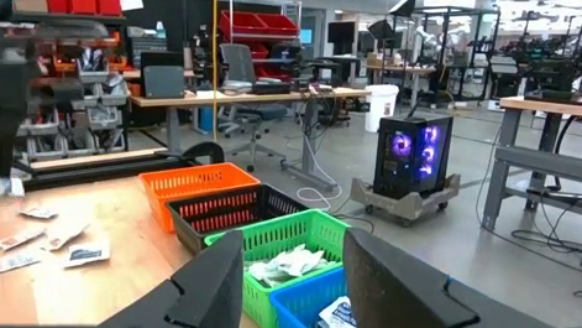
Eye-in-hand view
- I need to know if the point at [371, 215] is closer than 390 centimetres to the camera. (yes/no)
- yes
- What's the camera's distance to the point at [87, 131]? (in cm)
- Its depth is about 218.5 centimetres.
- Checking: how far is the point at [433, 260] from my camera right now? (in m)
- About 2.166 metres.
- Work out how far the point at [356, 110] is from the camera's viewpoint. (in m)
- That's 5.189 metres.
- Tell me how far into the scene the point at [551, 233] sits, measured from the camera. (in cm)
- It's roughly 254.6 centimetres from the lens.
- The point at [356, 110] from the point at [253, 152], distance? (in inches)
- Roughly 79.7 inches in a straight line.
